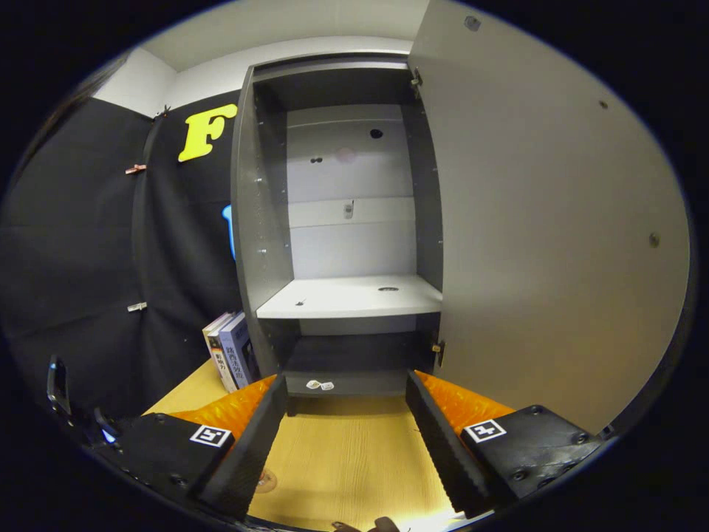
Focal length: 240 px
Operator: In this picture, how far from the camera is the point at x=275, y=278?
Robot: 52.0 cm
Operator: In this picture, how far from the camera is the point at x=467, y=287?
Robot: 32.2 cm
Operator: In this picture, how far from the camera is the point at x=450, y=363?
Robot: 36.6 cm
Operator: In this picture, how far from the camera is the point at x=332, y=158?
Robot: 60.1 cm
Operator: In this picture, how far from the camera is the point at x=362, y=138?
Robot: 59.0 cm
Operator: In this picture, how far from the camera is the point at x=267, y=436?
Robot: 8.2 cm
